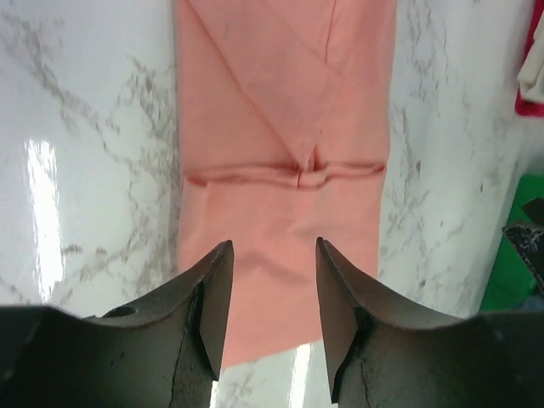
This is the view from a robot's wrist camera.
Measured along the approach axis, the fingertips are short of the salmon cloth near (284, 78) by 19 centimeters.
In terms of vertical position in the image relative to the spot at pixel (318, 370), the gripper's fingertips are further up.
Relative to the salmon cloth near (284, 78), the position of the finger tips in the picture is lower.
